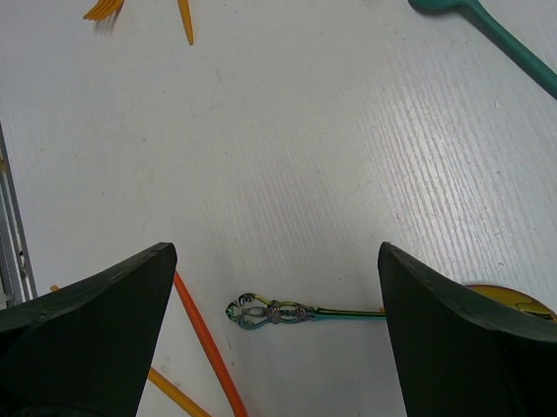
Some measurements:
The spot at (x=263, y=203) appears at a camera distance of 280 millimetres.
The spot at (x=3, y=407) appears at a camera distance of 66 millimetres.
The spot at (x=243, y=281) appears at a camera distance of 280 millimetres.
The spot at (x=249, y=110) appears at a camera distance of 289 millimetres.
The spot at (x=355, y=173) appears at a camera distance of 263 millimetres.
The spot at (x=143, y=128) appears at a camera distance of 313 millimetres.
